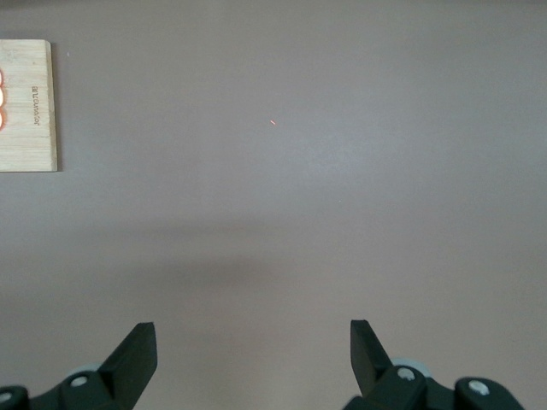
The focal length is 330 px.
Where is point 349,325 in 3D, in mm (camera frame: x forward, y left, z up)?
(650, -145, -236)

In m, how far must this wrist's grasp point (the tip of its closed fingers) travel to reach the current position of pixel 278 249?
0.476

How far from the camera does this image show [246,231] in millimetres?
636

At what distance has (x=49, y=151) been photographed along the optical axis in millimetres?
606

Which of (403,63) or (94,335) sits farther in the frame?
(94,335)

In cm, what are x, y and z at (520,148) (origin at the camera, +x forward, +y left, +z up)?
(62.0, -46.4, 11.0)

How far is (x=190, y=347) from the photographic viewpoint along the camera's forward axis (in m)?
0.656

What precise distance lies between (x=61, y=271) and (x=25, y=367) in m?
0.216

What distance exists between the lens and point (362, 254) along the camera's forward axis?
638mm

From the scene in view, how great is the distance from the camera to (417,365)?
65.6 cm

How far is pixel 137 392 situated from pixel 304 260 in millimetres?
525

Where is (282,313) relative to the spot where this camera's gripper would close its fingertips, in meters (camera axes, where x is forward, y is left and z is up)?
(0.485, -0.024, -0.152)

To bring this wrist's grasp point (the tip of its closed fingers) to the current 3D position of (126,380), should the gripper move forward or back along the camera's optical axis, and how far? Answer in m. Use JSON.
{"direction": "back", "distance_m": 0.043}

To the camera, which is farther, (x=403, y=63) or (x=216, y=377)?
(x=216, y=377)

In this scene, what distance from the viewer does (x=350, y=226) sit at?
0.634m

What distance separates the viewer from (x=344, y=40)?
60.6cm

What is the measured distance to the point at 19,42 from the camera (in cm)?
59.0

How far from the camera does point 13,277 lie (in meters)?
0.645

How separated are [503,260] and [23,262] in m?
0.938

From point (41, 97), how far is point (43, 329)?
449 mm

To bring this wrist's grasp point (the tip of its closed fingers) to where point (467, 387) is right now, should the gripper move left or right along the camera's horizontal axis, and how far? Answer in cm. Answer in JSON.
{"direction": "right", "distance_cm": 6.7}

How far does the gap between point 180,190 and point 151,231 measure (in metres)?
0.100

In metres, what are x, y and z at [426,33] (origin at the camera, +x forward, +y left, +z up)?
(0.604, -0.279, 0.319)

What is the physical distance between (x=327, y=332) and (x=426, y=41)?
0.584 meters

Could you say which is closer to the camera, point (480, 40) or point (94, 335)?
point (480, 40)
